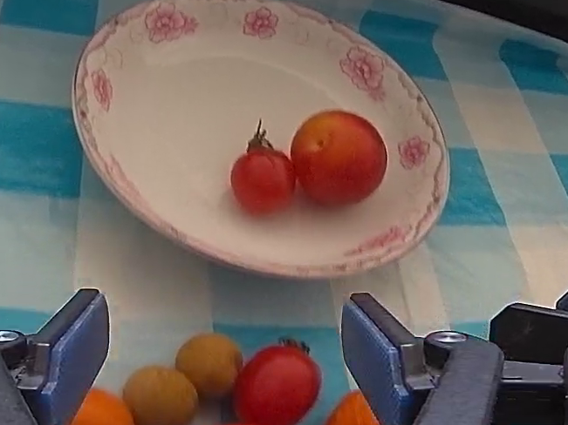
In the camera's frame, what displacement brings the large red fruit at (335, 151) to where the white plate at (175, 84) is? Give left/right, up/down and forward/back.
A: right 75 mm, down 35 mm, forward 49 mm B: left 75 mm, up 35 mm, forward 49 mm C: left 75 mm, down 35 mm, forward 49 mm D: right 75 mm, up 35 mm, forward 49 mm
B
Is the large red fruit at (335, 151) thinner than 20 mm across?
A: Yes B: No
B
